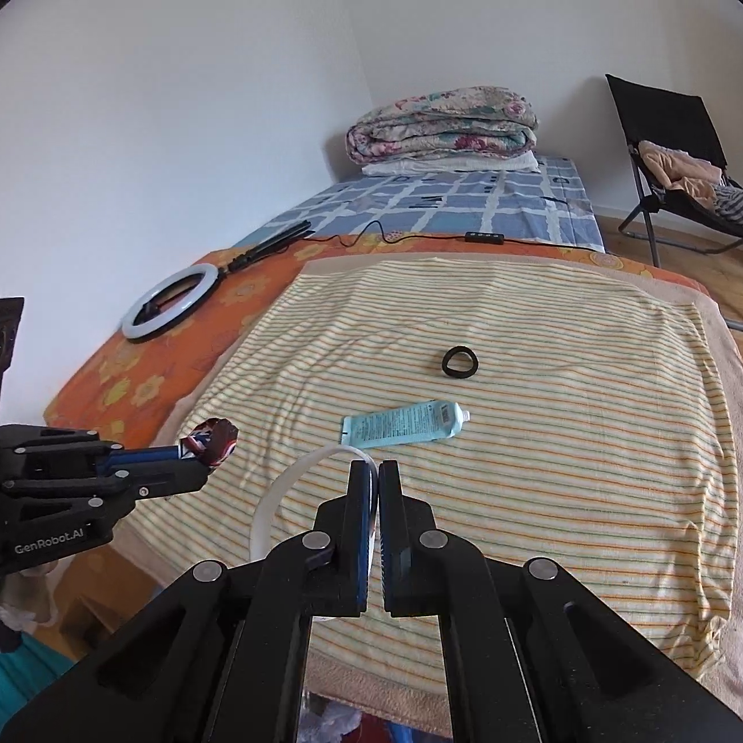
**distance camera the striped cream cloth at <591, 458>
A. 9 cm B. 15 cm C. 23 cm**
C. 23 cm

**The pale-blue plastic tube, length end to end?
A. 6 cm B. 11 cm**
B. 11 cm

